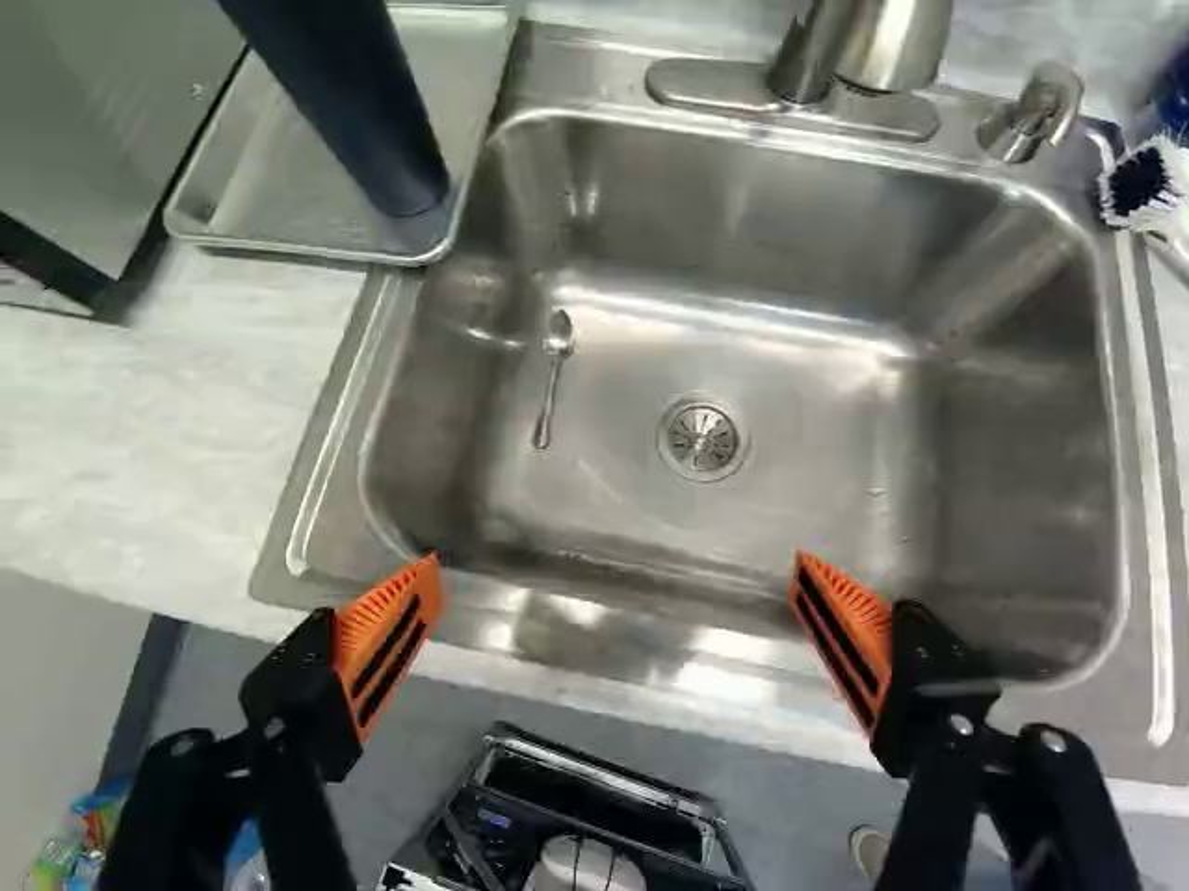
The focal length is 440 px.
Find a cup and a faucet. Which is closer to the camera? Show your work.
Cup: pixel (355, 93), depth ≈ 26.1 cm
Faucet: pixel (810, 52), depth ≈ 33.3 cm
Depths: 26.1 < 33.3
Answer: cup
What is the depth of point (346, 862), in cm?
8.1
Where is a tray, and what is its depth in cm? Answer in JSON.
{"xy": [270, 179], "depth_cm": 37.2}
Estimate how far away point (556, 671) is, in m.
0.281
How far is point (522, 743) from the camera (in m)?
0.953
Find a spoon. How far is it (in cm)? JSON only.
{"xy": [554, 374], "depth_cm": 55.5}
